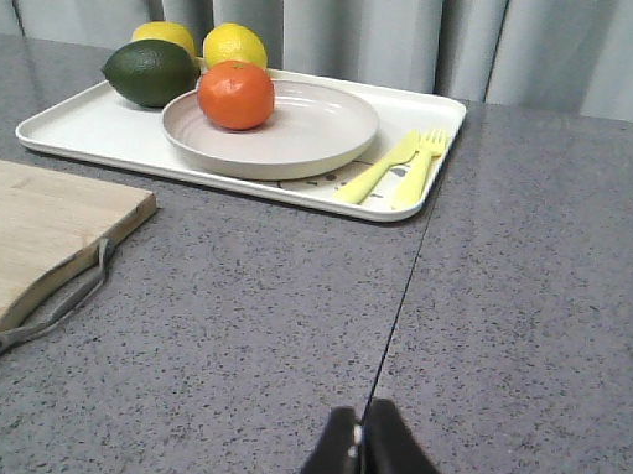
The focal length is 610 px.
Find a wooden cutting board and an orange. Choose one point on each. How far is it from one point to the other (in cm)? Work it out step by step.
Wooden cutting board: at (37, 222), depth: about 42.8 cm
Orange: at (235, 89), depth: about 55.7 cm
Gap across the image: about 17.4 cm
Depth gap = 55.7 - 42.8 = 12.9 cm
Distance = sqrt(gap across the image^2 + depth gap^2) = sqrt(17.4^2 + 12.9^2) = 21.7 cm
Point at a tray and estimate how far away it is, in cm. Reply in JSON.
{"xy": [96, 126], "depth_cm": 59.2}
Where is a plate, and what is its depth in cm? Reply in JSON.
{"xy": [318, 129], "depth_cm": 61.3}
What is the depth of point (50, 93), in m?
0.659
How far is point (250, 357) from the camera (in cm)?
35.4
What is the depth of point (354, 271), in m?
0.426
